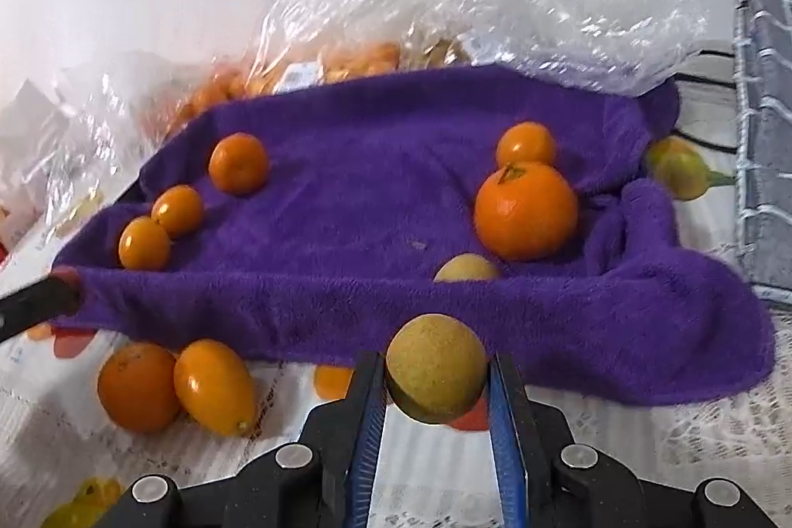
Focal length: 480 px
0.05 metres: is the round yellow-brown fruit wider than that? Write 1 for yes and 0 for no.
0
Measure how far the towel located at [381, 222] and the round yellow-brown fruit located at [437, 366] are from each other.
0.151 metres
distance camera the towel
0.247 metres
